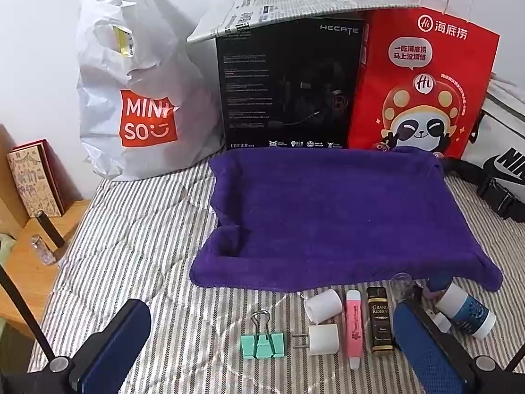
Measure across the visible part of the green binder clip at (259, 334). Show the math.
Real span ≈ 4.0 cm
Endpoints: (241, 336), (282, 333)
Apparent span = √((282 - 241)² + (336 - 333)²) = 41 px
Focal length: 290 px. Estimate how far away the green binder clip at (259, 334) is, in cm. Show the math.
Distance from the camera = focal length · real span / apparent span = 290 · 4.0 / 41 = 28.3 cm
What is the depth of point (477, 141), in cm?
42.8
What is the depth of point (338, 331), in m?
0.28
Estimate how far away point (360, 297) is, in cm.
29.9
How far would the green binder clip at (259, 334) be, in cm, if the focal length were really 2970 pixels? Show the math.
Distance from the camera = focal length · real span / apparent span = 2970 · 4.0 / 41 = 289.8 cm
